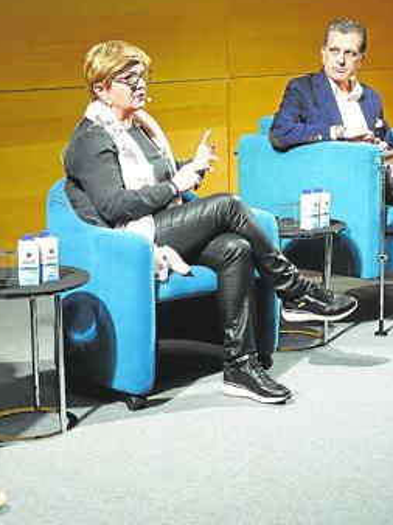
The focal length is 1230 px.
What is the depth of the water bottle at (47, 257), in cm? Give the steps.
Edges: (46, 232), (51, 282)
Actual size: about 15.1 cm
Apparent size = sqrt((51 - 46)^2 + (282 - 232)^2) = 50 px
Depth = focal length * actual size / apparent size = 1230 * 15.1 / 50 = 371.5 cm
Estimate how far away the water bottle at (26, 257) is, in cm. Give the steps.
Edges: (27, 234), (29, 286)
Actual size: about 15.3 cm
Apparent size = sqrt((29 - 27)^2 + (286 - 234)^2) = 52 px
Depth = focal length * actual size / apparent size = 1230 * 15.3 / 52 = 361.9 cm
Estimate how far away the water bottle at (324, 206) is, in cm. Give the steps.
Edges: (325, 189), (325, 228)
Actual size: about 14.5 cm
Apparent size = 228 - 189 = 39 px
Depth = focal length * actual size / apparent size = 1230 * 14.5 / 39 = 457.3 cm
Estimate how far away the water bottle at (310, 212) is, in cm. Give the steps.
Edges: (311, 189), (310, 230)
Actual size: about 15.6 cm
Apparent size = sqrt((311 - 310)^2 + (230 - 189)^2) = 41 px
Depth = focal length * actual size / apparent size = 1230 * 15.6 / 41 = 468.0 cm
